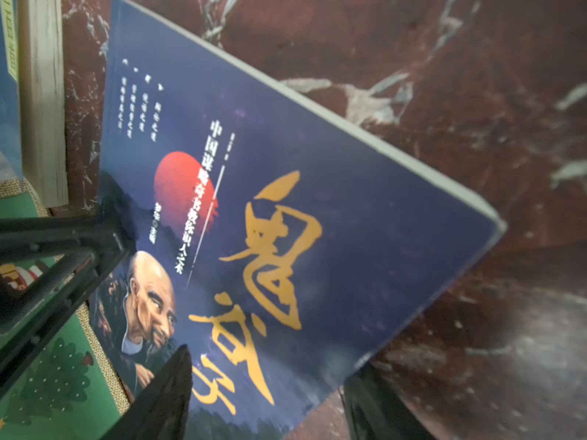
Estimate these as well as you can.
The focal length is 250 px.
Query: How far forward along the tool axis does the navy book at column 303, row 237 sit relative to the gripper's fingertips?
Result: That'd be 0.005 meters.
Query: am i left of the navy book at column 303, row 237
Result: yes
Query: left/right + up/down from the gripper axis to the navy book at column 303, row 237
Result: The gripper should go 0.012 meters right and 0.047 meters up.
